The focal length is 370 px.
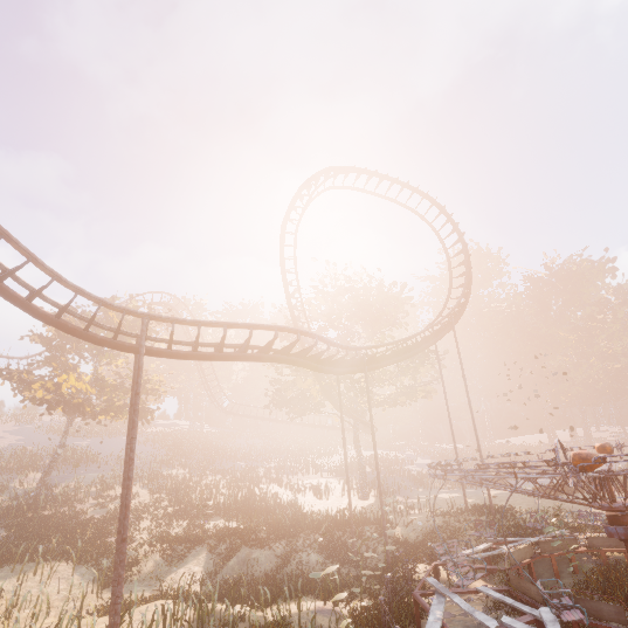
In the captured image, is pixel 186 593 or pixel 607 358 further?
pixel 607 358

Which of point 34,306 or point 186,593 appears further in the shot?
point 186,593

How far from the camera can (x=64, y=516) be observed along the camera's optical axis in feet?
78.1

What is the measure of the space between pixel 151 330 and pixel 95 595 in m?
19.7

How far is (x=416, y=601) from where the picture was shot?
10307mm

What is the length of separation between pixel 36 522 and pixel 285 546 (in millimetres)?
15774

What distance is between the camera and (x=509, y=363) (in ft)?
221

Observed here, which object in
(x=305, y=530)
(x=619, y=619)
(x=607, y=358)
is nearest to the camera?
(x=619, y=619)

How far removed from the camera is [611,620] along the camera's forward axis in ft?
24.2

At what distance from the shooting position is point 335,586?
45.0 ft

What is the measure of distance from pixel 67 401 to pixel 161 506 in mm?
9958

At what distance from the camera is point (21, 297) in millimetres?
11808

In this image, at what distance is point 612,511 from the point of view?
9.84 metres

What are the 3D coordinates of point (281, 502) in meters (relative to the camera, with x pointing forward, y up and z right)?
(27.92, -14.18, -2.35)

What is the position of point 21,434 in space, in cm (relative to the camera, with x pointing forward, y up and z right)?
(4983, -1557, -3716)

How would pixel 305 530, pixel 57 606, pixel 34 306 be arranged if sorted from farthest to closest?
1. pixel 305 530
2. pixel 57 606
3. pixel 34 306

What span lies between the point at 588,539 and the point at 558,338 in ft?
190

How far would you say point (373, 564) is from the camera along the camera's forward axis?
670 inches

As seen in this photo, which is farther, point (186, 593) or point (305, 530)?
point (305, 530)

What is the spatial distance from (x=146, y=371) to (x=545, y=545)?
30.0 metres

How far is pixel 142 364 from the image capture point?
12365mm

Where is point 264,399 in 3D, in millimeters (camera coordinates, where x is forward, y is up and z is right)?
(62920, -14474, -7972)

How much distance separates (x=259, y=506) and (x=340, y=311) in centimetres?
1619
